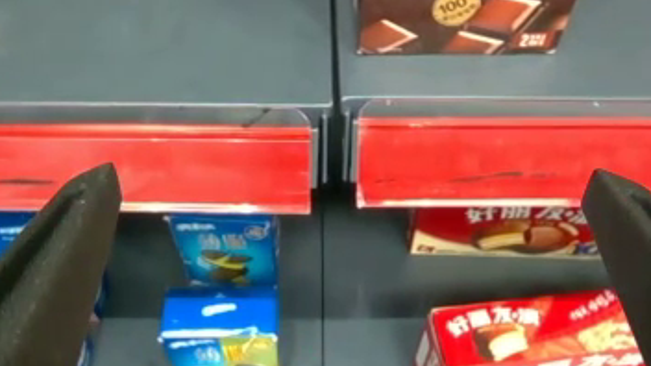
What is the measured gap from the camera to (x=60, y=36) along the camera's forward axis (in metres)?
0.286

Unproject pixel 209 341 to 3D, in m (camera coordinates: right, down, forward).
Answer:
(-0.098, 0.134, 0.505)

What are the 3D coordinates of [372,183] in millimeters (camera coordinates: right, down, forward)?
(21, 1, 266)

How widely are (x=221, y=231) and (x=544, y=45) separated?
1.206 ft

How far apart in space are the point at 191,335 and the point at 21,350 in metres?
0.441

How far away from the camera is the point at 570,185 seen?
10.53 inches

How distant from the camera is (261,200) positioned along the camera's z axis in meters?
0.266

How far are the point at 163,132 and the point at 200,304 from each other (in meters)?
0.289

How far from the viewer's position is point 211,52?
0.279m

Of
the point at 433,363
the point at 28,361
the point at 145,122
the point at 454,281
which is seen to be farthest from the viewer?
the point at 454,281

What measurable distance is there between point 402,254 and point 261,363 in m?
0.224

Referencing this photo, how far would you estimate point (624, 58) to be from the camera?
27.5cm

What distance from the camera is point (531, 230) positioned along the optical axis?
64.4cm

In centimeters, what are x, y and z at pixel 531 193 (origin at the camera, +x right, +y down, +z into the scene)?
(9.1, 0.5, 26.9)

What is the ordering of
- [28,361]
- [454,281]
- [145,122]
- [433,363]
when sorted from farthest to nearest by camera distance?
[454,281]
[433,363]
[145,122]
[28,361]

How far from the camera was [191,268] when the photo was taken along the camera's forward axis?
60.2cm

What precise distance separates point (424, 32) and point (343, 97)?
4.6 cm

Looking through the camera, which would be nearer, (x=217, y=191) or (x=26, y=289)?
(x=26, y=289)

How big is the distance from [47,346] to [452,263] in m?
0.628

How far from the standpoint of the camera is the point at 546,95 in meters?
0.260

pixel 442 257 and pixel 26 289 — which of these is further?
pixel 442 257

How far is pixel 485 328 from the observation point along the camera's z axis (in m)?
0.520
